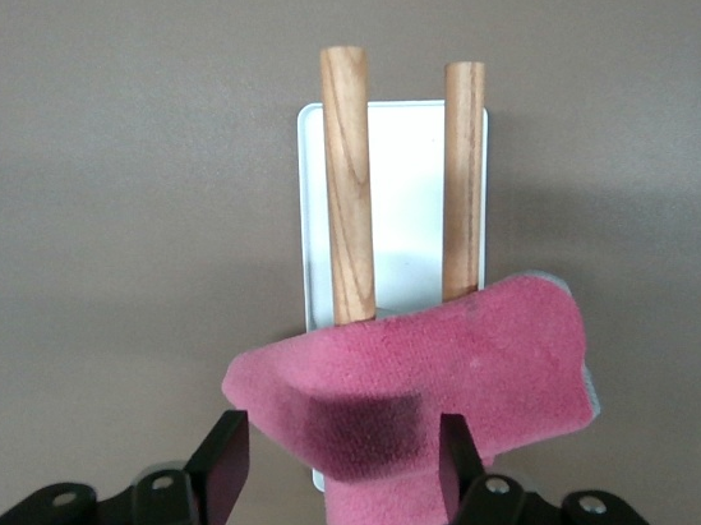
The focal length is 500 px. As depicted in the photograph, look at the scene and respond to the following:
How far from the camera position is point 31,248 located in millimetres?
312

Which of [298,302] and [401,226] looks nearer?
[401,226]

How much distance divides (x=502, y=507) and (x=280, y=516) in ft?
0.892

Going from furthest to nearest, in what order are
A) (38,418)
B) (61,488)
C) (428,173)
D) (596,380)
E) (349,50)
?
(38,418)
(596,380)
(428,173)
(349,50)
(61,488)

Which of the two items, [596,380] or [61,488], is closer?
[61,488]

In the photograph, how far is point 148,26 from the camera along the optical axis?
285mm

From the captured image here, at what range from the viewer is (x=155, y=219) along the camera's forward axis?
0.304 metres

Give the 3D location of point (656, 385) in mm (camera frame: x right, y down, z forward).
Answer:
(195, 78, 303)

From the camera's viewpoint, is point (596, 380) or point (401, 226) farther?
point (596, 380)

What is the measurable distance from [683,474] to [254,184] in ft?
1.093

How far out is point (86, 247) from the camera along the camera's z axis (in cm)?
30.9

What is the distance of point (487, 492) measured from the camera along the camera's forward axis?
108mm

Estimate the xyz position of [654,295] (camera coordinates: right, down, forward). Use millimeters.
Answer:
(187, 20, 293)

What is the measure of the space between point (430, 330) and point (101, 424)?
26.3 centimetres

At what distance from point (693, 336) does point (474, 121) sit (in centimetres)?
22.6

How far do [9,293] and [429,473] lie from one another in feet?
0.932

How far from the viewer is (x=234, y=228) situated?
0.302 metres

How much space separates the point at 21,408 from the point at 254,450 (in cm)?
15.5

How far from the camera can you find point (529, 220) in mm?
290

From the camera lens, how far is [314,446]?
0.166m

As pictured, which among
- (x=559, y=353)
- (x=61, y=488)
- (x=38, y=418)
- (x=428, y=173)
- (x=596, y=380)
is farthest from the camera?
(x=38, y=418)

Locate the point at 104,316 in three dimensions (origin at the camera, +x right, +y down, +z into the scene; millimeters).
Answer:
(-154, 34, 316)

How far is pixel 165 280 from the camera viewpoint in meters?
0.310
